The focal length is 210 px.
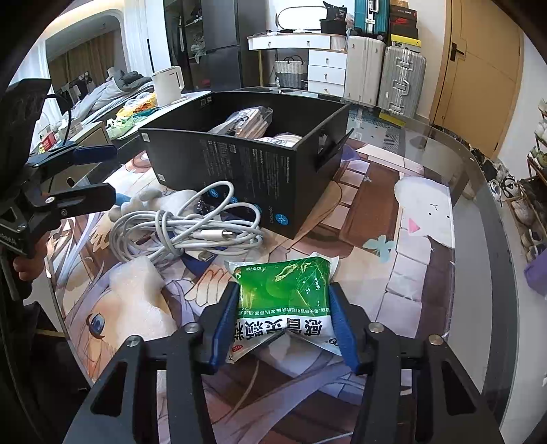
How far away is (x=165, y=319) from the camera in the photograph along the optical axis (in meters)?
0.097

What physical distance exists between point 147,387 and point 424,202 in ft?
0.854

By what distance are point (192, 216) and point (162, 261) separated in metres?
0.045

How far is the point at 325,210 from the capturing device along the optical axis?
0.177 m

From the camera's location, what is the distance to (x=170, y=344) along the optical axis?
0.214 feet

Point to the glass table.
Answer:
(479,212)

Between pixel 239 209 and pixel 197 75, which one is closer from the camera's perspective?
pixel 239 209

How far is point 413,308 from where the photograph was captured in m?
0.119

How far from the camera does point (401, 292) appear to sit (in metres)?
0.128

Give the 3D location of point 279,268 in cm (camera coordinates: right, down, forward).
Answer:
(-0.3, 1.9, 12.6)

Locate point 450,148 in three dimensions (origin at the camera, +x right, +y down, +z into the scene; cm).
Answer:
(39.0, -20.7, 34.2)

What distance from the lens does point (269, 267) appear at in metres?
0.127

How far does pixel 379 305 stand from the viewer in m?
0.123

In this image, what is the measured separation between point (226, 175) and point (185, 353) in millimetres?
116

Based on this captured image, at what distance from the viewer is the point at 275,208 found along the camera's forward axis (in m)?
0.141

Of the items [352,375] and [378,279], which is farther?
[378,279]

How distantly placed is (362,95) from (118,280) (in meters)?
1.959

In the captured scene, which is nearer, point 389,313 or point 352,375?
point 352,375
